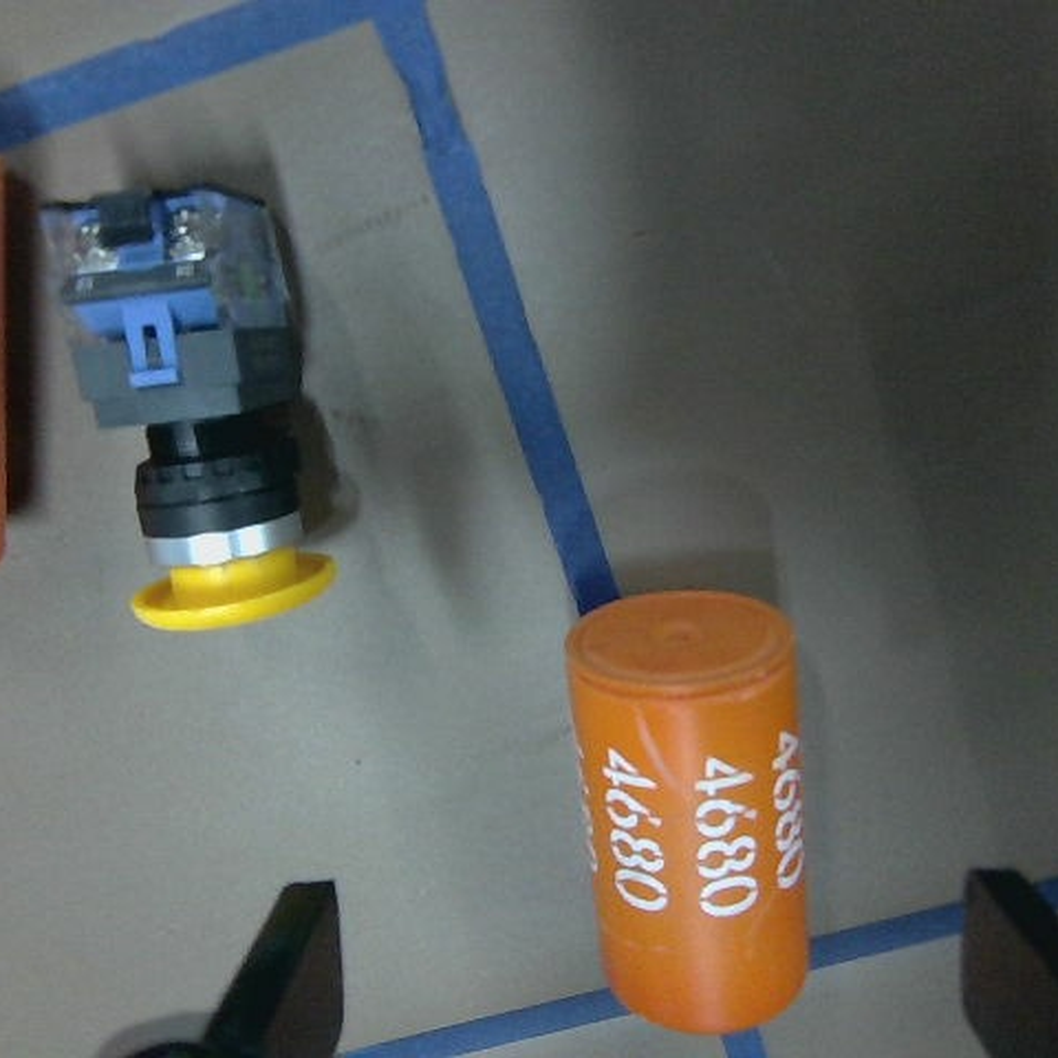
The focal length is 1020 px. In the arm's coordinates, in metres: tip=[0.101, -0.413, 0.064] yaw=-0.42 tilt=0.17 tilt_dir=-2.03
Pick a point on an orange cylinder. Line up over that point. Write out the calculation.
Orange cylinder: pixel (682, 682)
Where the gripper would land: (631, 791)
Error right in the image ≈ 0.009 m
Error up in the image ≈ 0.021 m
Image right, in the arm's axes = (cos(yaw), sin(yaw)) = (cos(-0.42), sin(-0.42)) = (0.913, -0.408)
Image up, in the arm's axes = (-sin(yaw), cos(yaw)) = (0.408, 0.913)
Move = error right * image right + error up * image up = 0.009 * (0.913, -0.408) + 0.021 * (0.408, 0.913) = (0.017, 0.016) m
New position = tip + move = (0.101, -0.413) + (0.017, 0.016) = (0.118, -0.397) m
Distance to move = sqrt(0.017^2 + 0.016^2) = 0.023 m
Lined up to begin with (within 0.02 m)? 0.023 >= 0.02, so no
